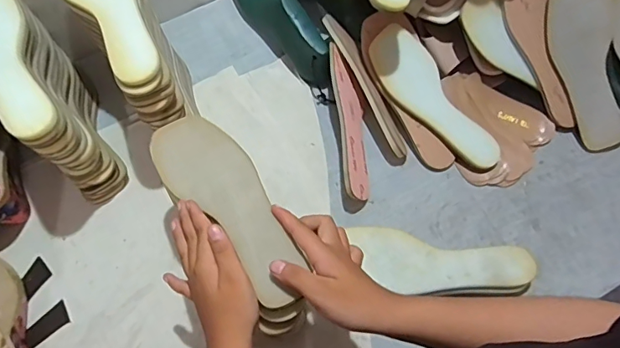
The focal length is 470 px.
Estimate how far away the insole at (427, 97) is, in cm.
67.0
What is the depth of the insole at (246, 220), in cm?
47.2
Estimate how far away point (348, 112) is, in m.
0.658
